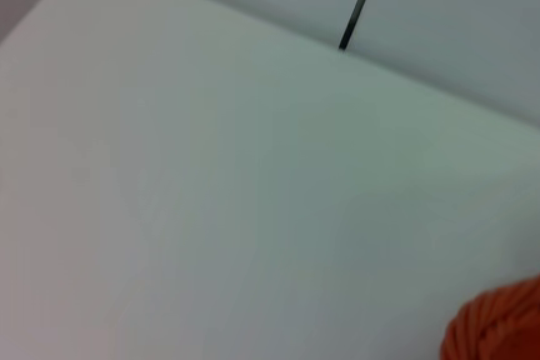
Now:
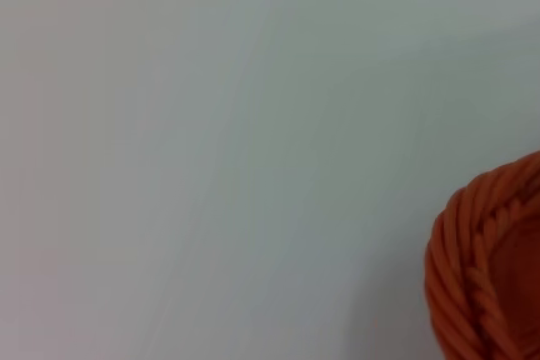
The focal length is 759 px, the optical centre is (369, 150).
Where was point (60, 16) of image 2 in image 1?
[75, 178]
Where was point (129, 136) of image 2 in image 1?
[136, 291]
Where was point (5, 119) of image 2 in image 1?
[25, 279]
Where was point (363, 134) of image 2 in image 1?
[348, 281]
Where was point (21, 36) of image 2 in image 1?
[40, 198]
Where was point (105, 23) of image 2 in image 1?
[116, 182]
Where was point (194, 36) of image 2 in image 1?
[195, 192]
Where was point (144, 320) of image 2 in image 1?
out of view
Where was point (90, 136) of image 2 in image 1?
[101, 293]
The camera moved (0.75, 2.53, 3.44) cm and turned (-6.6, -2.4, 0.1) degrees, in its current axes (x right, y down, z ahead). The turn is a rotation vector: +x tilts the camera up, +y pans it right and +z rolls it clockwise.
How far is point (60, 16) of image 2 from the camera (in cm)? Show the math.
Same point in image 1: (75, 178)
Lens distortion: small
Corrected for the turn = (75, 178) rotated by (6.6, 2.4, -0.1) degrees = (110, 91)
Disparity in y = 91 - 16 = 75 px
Pixels from centre = 91 - 150 = -59 px
Depth = (focal length * move down - pixels from centre * move ahead) / disparity = (759 * 2.53 - (-59) * 3.44) / 75 = (1920.27 - (-202.96)) / 75 = 2123.23 / 75 = 28.3 cm
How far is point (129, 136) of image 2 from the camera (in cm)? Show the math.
Same point in image 1: (136, 291)
Lens distortion: small
Corrected for the turn = (136, 291) rotated by (6.6, 2.4, -0.1) degrees = (174, 201)
Disparity in y = 201 - 136 = 65 px
Pixels from centre = 201 - 150 = 51 px
Depth = (focal length * move down - pixels from centre * move ahead) / disparity = (759 * 2.53 - 51 * 3.44) / 65 = (1920.27 - 175.44) / 65 = 1744.83 / 65 = 26.8 cm
